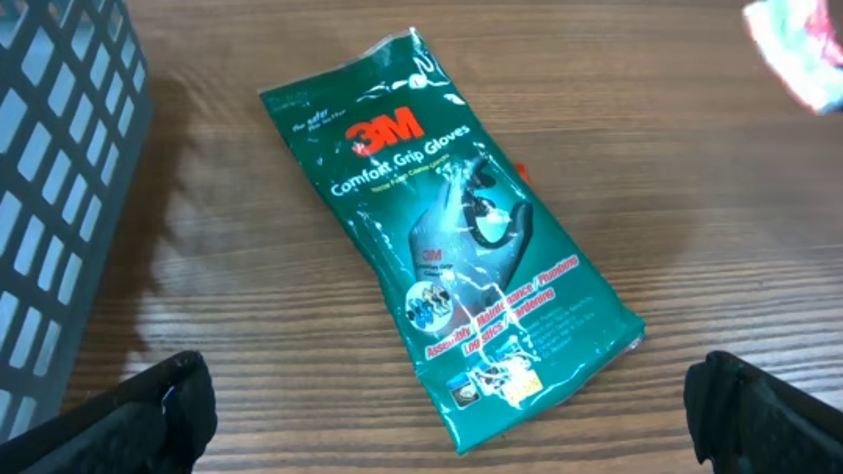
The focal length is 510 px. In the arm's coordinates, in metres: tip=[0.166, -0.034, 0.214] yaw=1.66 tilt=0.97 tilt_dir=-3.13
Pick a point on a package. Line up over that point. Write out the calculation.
Package: pixel (513, 321)
Spot straight below the gripper: (408, 448)
Gap right in the picture ~ 0.061 m
Gap up in the picture ~ 0.071 m
Picture right, in the arm's axes = (cos(yaw), sin(yaw)) = (cos(1.66), sin(1.66)) = (-0.089, 0.996)
Picture up, in the arm's axes = (-sin(yaw), cos(yaw)) = (-0.996, -0.089)
Move = gap right * picture right + gap up * picture up = 0.061 * (-0.089, 0.996) + 0.071 * (-0.996, -0.089) = (-0.076, 0.054) m
New position = tip + move = (0.166, -0.034) + (-0.076, 0.054) = (0.090, 0.020) m
Length of the move = sqrt((-0.076)**2 + 0.054**2) = 0.093 m
Lined up to begin with (within 0.02 m)? 0.093 >= 0.02, so no
